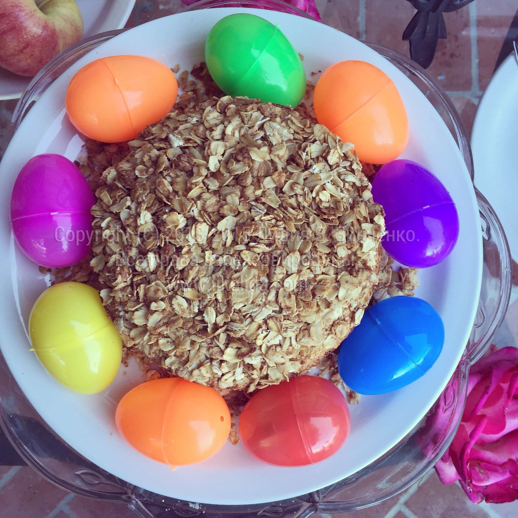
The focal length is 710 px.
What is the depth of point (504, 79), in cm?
47.4
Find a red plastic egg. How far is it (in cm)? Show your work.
Position in the image: (295, 422)
Opposite edges: (239, 435), (348, 409)
Apparent size = √((348 − 239)² + (435 − 409)²) = 112 px
Actual size ≈ 5.9 cm
Distance from the camera = focal length × actual size / apparent size = 710 × 5.9 / 112 = 37.4 cm
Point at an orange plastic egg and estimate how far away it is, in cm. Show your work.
Position in the image: (174, 421)
Opposite edges: (116, 413), (229, 428)
Apparent size = √((229 − 116)² + (428 − 413)²) = 114 px
Actual size ≈ 5.9 cm
Distance from the camera = focal length × actual size / apparent size = 710 × 5.9 / 114 = 36.7 cm
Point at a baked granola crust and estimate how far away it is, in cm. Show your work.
Position in the image: (236, 243)
Opposite edges: (113, 320), (360, 164)
Apparent size = √((360 − 113)² + (320 − 164)²) = 292 px
Actual size ≈ 14.5 cm
Distance from the camera = focal length × actual size / apparent size = 710 × 14.5 / 292 = 35.3 cm
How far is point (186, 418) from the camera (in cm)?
36.0
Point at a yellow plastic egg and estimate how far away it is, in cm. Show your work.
Position in the image: (75, 337)
Opposite edges: (52, 286), (99, 391)
Apparent size = √((99 − 52)² + (391 − 286)²) = 115 px
Actual size ≈ 5.8 cm
Distance from the camera = focal length × actual size / apparent size = 710 × 5.8 / 115 = 35.8 cm
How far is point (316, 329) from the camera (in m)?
0.354
